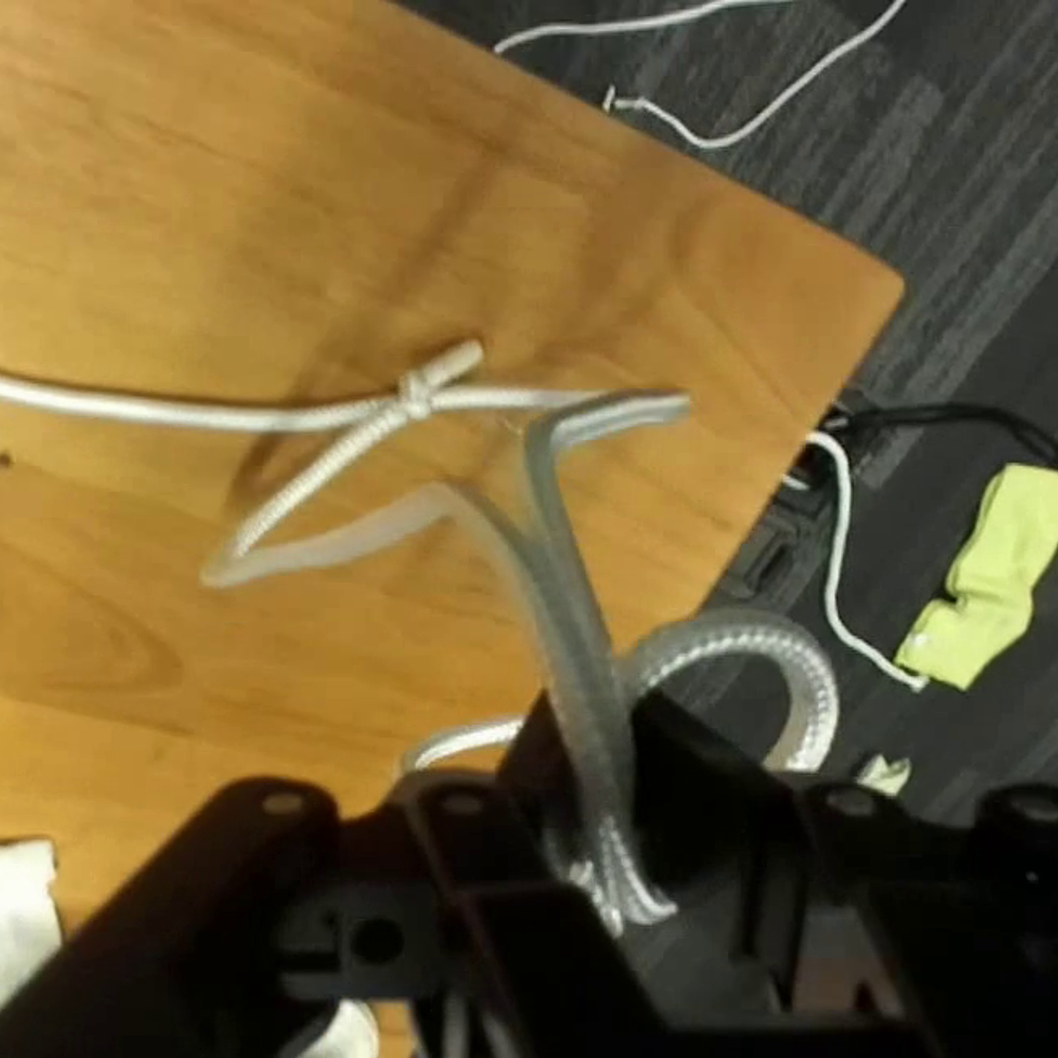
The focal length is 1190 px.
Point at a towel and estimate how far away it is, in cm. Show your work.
Position in the image: (964, 628)
Opposite edges: (941, 681), (1054, 469)
Span in the image = sqrt((1054 - 941)**2 + (681 - 469)**2) = 240 px
Real span ~ 34.3 cm
Depth = focal length * real span / span in the image = 1190 * 34.3 / 240 = 170.1 cm
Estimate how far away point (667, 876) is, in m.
0.147
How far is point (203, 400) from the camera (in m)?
0.325
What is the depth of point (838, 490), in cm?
152.7
